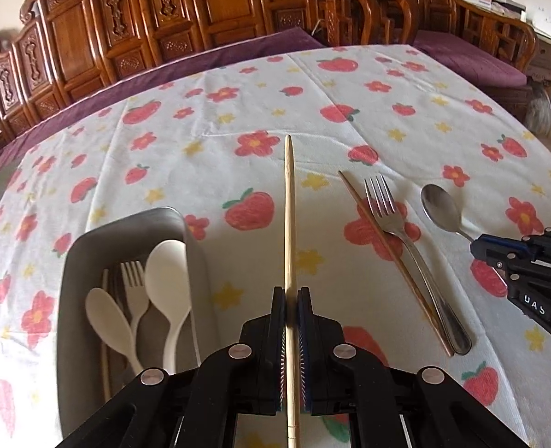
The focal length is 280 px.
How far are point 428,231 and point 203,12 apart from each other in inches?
46.83

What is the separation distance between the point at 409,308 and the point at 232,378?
178mm

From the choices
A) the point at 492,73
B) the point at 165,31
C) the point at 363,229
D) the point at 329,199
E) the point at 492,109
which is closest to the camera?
the point at 363,229

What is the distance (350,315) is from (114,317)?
188 millimetres

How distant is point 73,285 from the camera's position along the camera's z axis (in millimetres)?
198

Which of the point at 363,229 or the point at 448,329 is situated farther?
the point at 363,229

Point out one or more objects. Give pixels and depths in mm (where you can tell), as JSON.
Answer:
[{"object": "pale chopstick", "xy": [289, 207]}, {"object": "dark chopstick", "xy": [389, 253], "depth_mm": 228}, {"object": "metal tray", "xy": [76, 262], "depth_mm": 209}]

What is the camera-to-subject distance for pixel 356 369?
0.06 metres

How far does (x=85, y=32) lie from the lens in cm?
81.3

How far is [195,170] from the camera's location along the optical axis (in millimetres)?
327

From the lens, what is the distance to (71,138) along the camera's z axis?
470mm

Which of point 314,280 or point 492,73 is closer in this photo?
point 314,280

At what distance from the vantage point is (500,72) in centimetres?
67.5

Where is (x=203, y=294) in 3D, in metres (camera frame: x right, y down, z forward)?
(-0.054, 0.053, 0.204)

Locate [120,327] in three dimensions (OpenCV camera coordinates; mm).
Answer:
(-125, 82, 191)

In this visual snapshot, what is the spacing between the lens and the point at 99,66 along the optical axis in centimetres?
92.7

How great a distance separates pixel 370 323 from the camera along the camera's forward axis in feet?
0.64

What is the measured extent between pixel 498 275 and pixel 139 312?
0.32 meters
